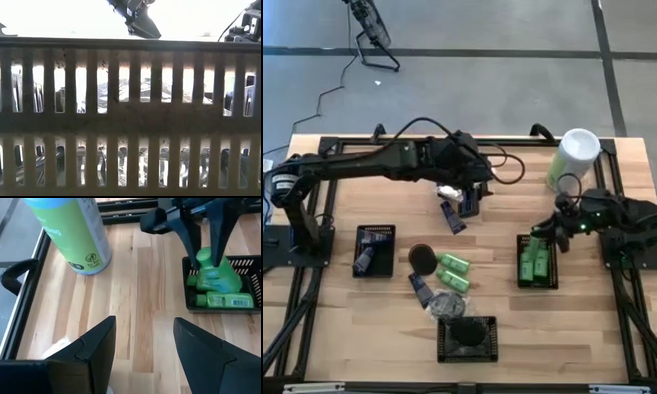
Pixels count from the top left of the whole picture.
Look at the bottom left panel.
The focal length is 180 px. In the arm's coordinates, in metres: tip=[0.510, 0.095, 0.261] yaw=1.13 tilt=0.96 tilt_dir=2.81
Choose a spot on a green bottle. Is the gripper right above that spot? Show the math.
Green bottle: at (215, 274)
Going straight down, the gripper lands at: (157, 385)
Gap right in the picture: about 0.109 m
Gap up in the picture: about 0.146 m
Picture right, in the arm's axes = (cos(yaw), sin(yaw)) = (cos(1.13), sin(1.13)) = (0.427, 0.904)
Picture up, in the arm's axes = (-sin(yaw), cos(yaw)) = (-0.904, 0.427)
Move = gap right * picture right + gap up * picture up = 0.109 * (0.427, 0.904) + 0.146 * (-0.904, 0.427) = (-0.085, 0.161) m
Target = tip + move = (0.510, 0.095) + (-0.085, 0.161) = (0.425, 0.256) m
Distance to move = sqrt((-0.085)^2 + 0.161^2) = 0.182 m
Lined up (within 0.02 m)? 0.182 >= 0.02, so no
